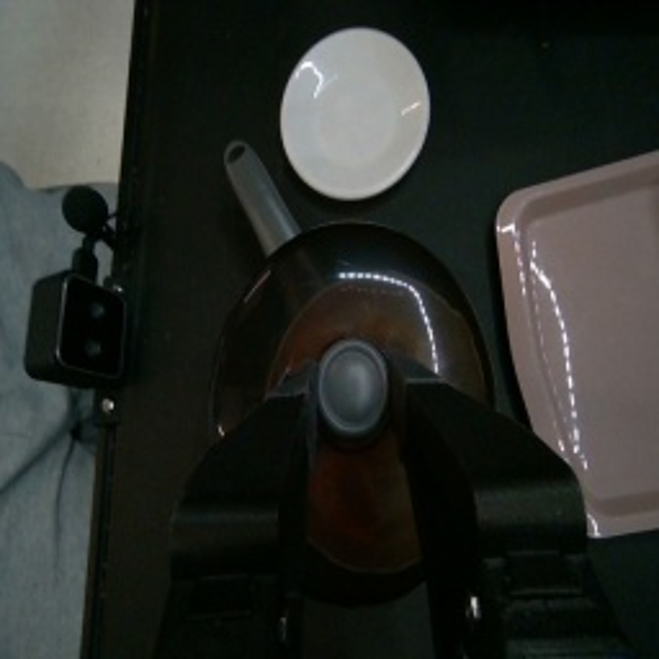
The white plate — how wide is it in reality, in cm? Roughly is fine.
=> About 10 cm
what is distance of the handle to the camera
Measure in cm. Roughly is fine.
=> About 25 cm
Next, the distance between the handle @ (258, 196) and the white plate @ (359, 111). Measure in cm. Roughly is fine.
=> About 9 cm
